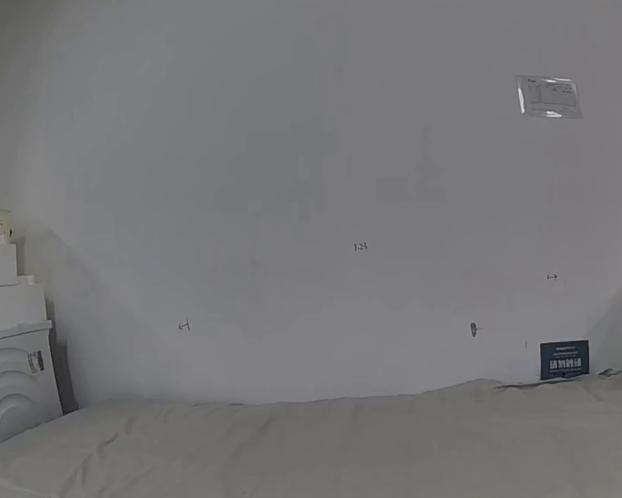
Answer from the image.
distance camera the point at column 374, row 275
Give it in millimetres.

Looking through the camera, the point at column 374, row 275 is about 1235 millimetres away.

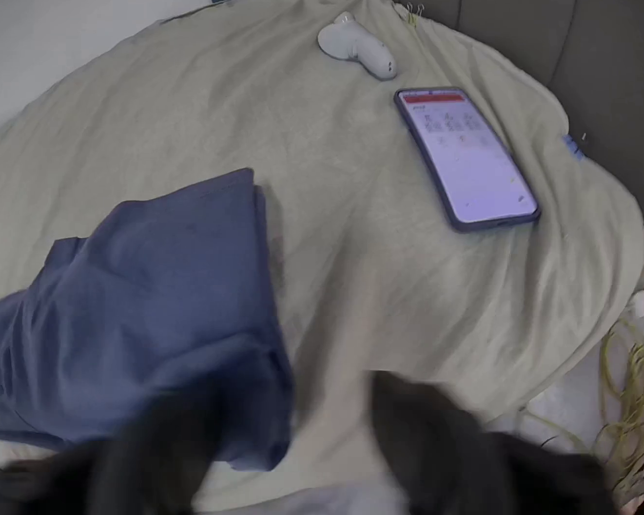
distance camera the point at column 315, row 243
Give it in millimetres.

Looking through the camera, the point at column 315, row 243 is about 176 millimetres away.

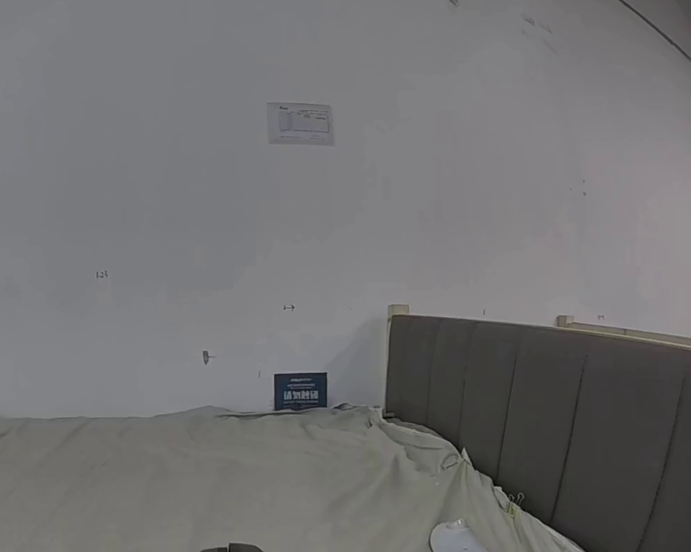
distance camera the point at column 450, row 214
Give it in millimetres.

Looking through the camera, the point at column 450, row 214 is about 1450 millimetres away.

